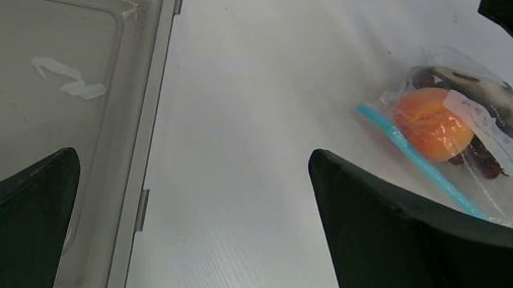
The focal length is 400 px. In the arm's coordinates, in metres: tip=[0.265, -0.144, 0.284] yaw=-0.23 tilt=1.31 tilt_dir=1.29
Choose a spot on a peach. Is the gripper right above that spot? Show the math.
Peach: pixel (431, 128)
Spot straight below the gripper: (154, 242)
Offset right in the image ≈ 0.278 m
Offset up in the image ≈ 0.111 m
Image right, in the arm's axes = (cos(yaw), sin(yaw)) = (cos(-0.23), sin(-0.23)) = (0.974, -0.228)
Image up, in the arm's axes = (-sin(yaw), cos(yaw)) = (0.228, 0.974)
Move = offset right * image right + offset up * image up = 0.278 * (0.974, -0.228) + 0.111 * (0.228, 0.974) = (0.296, 0.045) m
Goal = tip + move = (0.265, -0.144) + (0.296, 0.045) = (0.561, -0.099) m
Distance to move = sqrt(0.296^2 + 0.045^2) = 0.299 m
Lined up (within 0.02 m)? 0.299 >= 0.02, so no
